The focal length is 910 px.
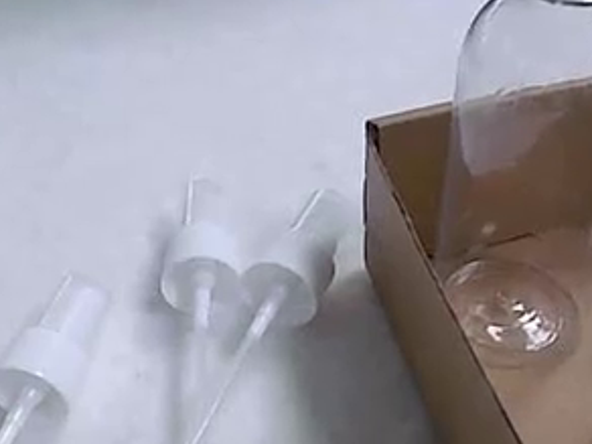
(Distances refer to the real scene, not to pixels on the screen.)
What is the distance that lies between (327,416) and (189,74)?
185 millimetres

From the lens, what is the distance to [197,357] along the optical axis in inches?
10.02

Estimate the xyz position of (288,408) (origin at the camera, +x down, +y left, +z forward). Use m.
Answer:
(0.050, 0.002, 0.242)

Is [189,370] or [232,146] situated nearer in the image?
[189,370]

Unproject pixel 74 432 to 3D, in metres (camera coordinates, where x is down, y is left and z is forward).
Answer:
(0.056, 0.059, 0.237)

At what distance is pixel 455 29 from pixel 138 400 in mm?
218

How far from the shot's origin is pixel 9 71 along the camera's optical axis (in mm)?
388

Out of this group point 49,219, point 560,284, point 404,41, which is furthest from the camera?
point 404,41

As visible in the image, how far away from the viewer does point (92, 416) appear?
0.793 feet

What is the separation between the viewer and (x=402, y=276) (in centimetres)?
24.1

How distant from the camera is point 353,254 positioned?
0.936ft

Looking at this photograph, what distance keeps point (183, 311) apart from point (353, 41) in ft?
0.547

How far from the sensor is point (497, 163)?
0.218 meters

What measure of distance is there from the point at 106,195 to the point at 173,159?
30mm

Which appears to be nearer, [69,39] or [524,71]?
[524,71]

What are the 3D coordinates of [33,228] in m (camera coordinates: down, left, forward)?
(0.002, 0.090, 0.308)

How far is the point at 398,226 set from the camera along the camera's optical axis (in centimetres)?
23.4

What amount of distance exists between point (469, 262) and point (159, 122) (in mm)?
151

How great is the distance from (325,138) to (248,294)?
96mm

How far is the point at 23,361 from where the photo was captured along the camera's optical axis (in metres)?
0.234

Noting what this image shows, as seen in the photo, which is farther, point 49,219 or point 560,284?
point 49,219

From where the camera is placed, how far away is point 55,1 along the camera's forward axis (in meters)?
0.434

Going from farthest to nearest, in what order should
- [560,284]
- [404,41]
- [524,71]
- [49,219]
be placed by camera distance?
[404,41] > [49,219] > [560,284] > [524,71]
